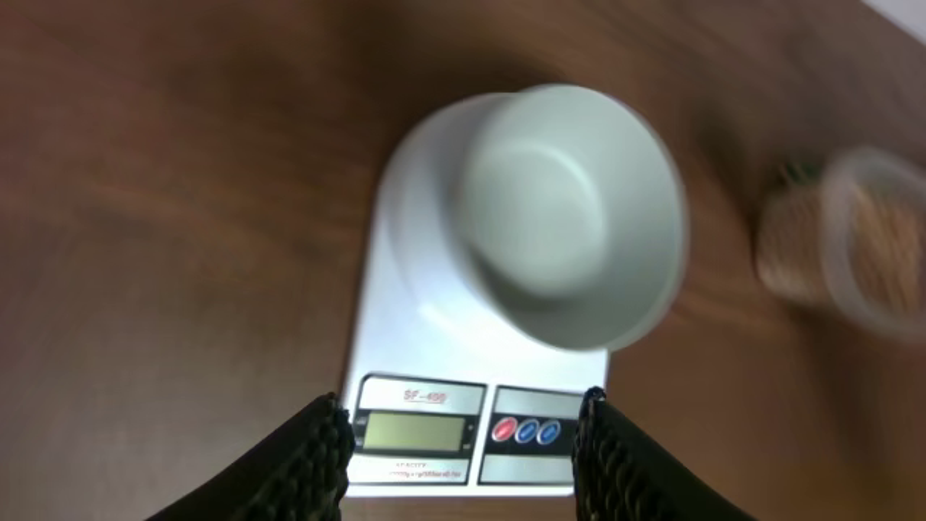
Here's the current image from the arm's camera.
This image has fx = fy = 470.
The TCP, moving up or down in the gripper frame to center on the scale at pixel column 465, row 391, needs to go 3.9 inches down.
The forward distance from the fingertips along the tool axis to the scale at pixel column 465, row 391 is 4.8 inches.
